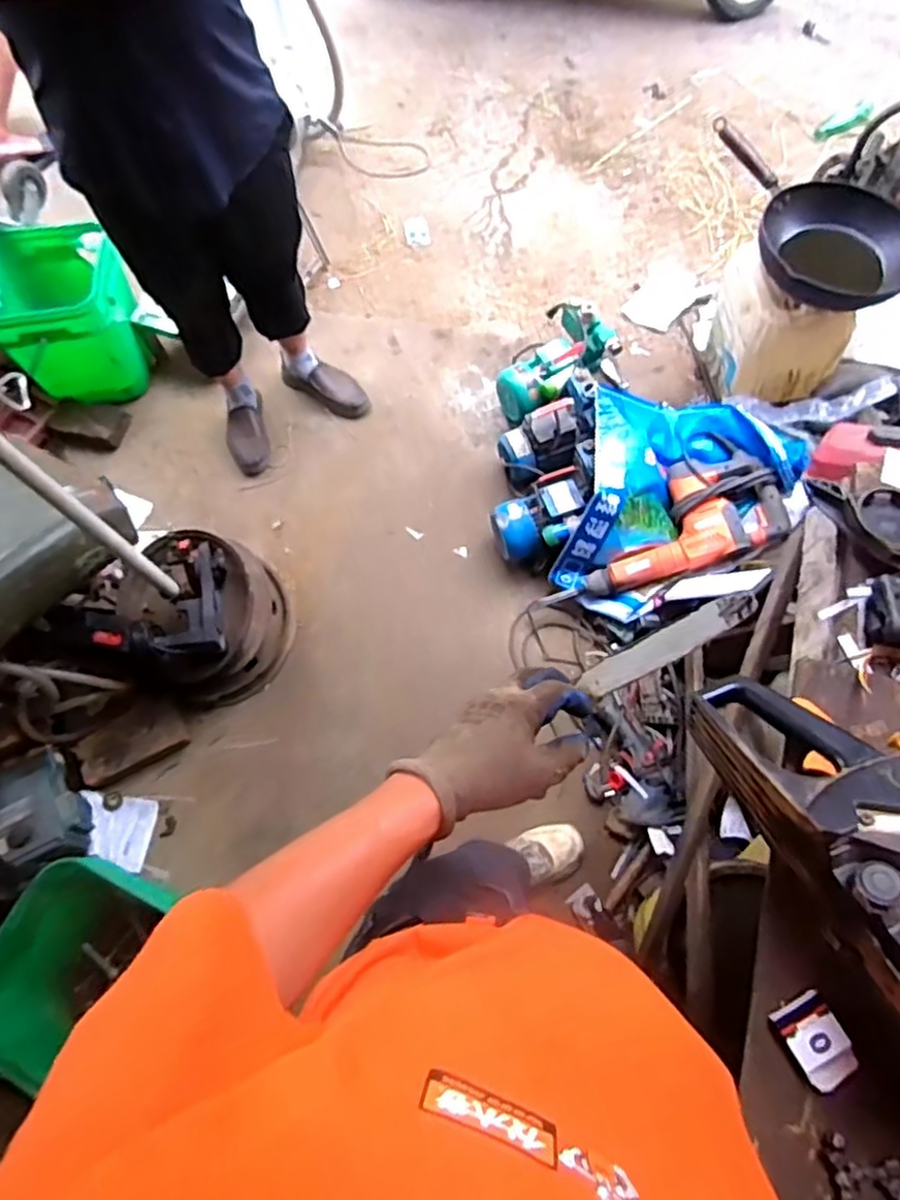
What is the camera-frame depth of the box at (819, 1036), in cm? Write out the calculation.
Edge pixels: (789, 1000), (842, 1083)
Physical size parallel to the image plane ≈ 8.2 cm
Size in pixels = √((842 - 789)² + (1083 - 1000)²) = 98 px
Focal length ≈ 710 px
Distance from the camera = focal length × physical size / size in pixels = 710 × 8.2 / 98 = 59.4 cm
